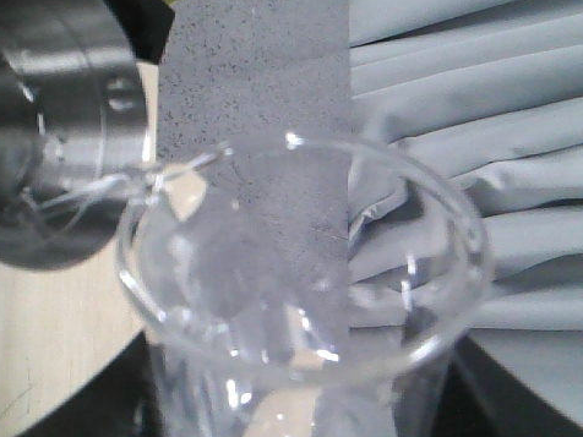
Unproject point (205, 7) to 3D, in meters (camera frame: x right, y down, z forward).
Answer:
(-0.056, -0.136, 0.384)

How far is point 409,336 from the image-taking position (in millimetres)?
143

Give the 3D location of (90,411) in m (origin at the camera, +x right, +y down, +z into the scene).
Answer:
(-0.026, 0.025, 0.080)

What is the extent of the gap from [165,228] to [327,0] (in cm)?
50.6

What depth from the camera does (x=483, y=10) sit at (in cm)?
57.5

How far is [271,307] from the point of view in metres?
0.14

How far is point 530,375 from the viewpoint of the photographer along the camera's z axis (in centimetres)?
53.0

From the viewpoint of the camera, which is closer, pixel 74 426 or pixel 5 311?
pixel 74 426

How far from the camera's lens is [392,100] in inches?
22.86

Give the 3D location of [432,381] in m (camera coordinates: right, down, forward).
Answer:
(0.024, 0.027, 0.101)

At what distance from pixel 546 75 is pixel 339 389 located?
19.37 inches

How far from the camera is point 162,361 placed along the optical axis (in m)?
0.10

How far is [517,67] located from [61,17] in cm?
49.5

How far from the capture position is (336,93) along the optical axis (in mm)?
571

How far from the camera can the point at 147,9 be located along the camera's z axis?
0.536 ft

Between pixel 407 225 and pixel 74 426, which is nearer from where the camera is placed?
pixel 74 426

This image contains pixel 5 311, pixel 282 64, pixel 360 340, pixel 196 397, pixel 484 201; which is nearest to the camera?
pixel 196 397

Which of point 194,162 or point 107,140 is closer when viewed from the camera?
point 107,140

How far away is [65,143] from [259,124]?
33.3 centimetres

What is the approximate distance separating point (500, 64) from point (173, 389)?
0.50 metres

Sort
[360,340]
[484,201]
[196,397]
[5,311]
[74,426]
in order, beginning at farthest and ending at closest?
[484,201] → [5,311] → [360,340] → [196,397] → [74,426]

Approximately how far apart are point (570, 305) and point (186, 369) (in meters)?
0.46

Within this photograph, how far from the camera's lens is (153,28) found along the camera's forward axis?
0.17 m
